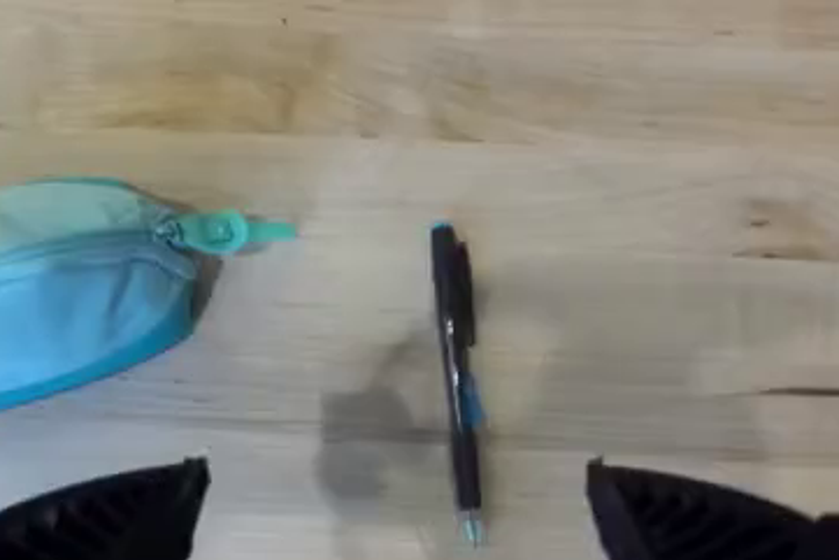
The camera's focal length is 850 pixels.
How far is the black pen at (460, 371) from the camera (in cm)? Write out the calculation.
Real size ≈ 14.6 cm
Endpoints: (445, 223), (479, 542)
Size in pixels = √((479 - 445)² + (542 - 223)²) = 321 px
Depth = focal length · real size / size in pixels = 850 · 14.6 / 321 = 38.7 cm
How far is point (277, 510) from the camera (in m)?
0.40
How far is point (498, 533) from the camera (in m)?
0.40
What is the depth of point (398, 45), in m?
0.38
